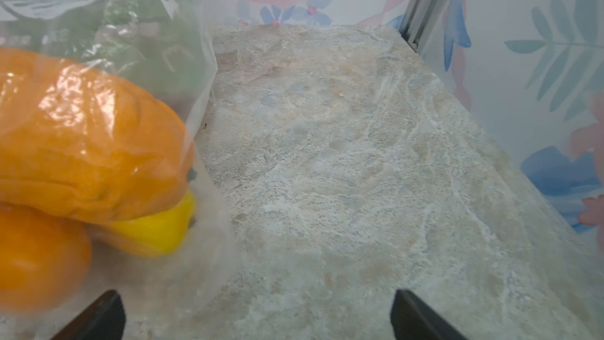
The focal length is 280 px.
Q1. Does the end effector need a leftward or rightward shift to align with the bag at (47, 61)?
A1. Left

Q2. Would the bag at (47, 61) remain out ahead of the end effector after it moves 3 cm forward?
A2. Yes

Q3. Relative to my gripper, is the yellow fruit at (153, 235) on the left or the right?
A3. Left

Q4. tcp to the yellow fruit at (153, 235) along the approach axis, how far
Answer in cm.
A4. ~4.6 cm

